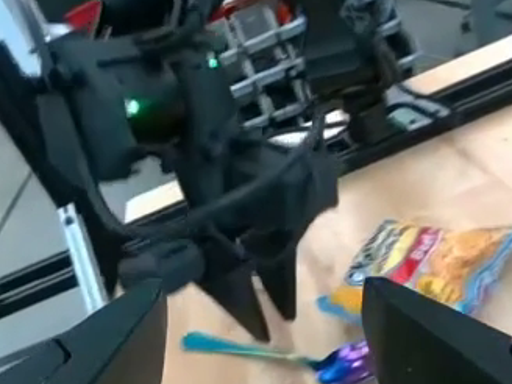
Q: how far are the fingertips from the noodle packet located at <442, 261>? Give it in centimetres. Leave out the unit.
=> 30.0
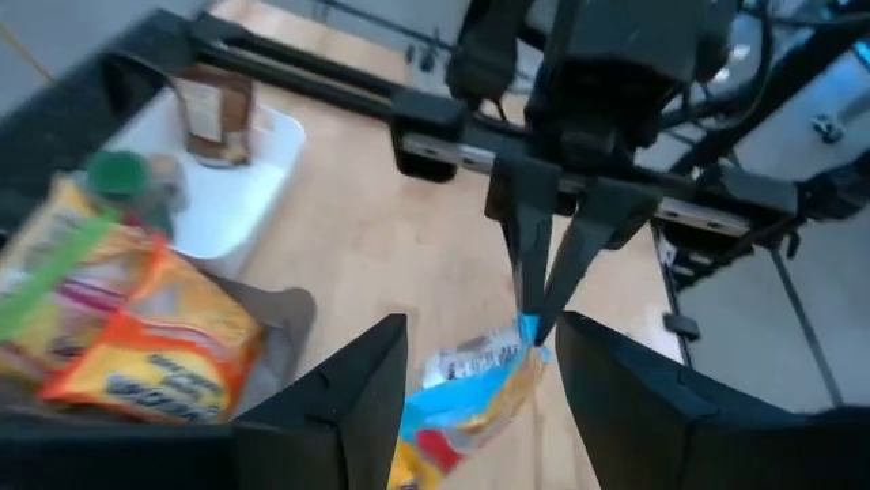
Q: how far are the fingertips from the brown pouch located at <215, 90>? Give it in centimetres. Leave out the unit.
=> 42.7
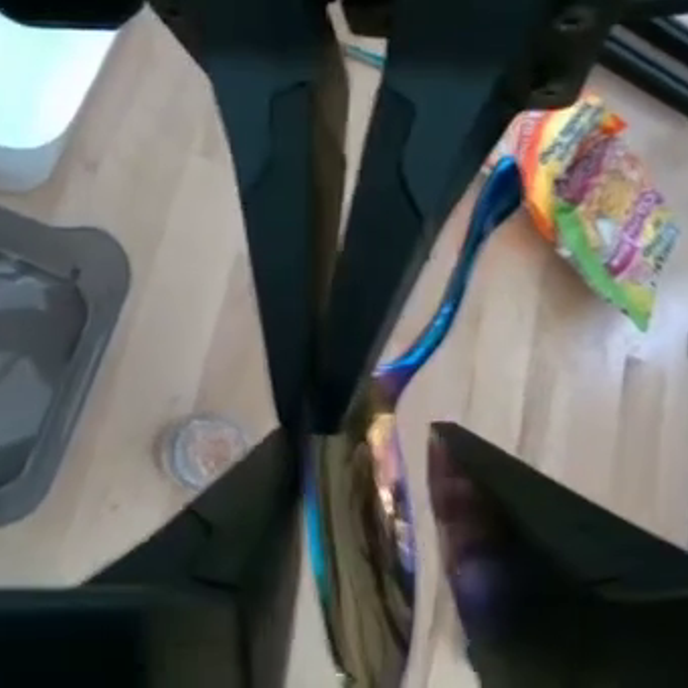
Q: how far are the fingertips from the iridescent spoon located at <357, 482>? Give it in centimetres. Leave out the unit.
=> 1.0
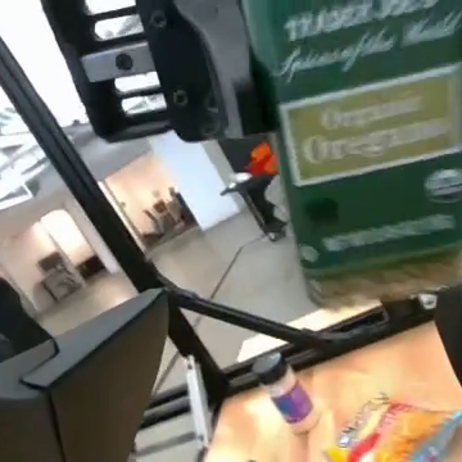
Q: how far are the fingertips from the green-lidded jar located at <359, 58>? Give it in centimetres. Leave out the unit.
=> 6.1
